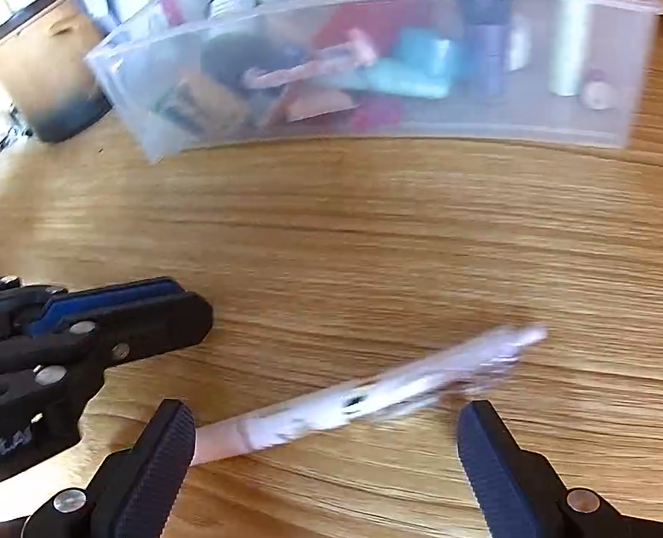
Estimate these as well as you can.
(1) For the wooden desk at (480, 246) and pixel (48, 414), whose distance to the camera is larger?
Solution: The wooden desk at (480, 246).
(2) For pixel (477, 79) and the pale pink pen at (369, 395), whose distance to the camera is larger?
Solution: Pixel (477, 79).
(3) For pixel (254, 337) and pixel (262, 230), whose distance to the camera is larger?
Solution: Pixel (262, 230).
